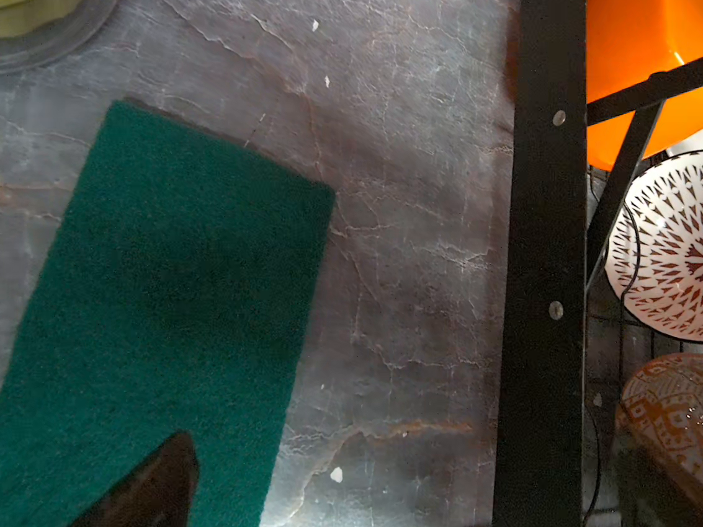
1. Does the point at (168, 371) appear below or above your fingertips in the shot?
In the shot, the point at (168, 371) is above the fingertips.
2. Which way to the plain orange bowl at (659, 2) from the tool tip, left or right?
Hmm, right.
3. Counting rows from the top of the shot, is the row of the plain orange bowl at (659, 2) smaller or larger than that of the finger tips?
The row number is smaller for the plain orange bowl at (659, 2).
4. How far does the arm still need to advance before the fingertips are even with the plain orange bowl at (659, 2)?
Approximately 0.172 meters.
